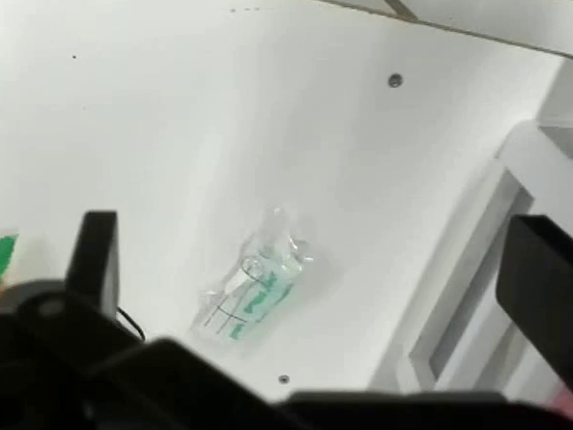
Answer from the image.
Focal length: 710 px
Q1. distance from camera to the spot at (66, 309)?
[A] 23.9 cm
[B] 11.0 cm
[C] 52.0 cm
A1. [B]

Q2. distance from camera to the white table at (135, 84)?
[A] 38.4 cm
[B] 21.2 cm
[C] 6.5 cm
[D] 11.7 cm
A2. [A]

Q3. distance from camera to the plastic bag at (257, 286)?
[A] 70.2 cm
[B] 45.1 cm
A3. [B]

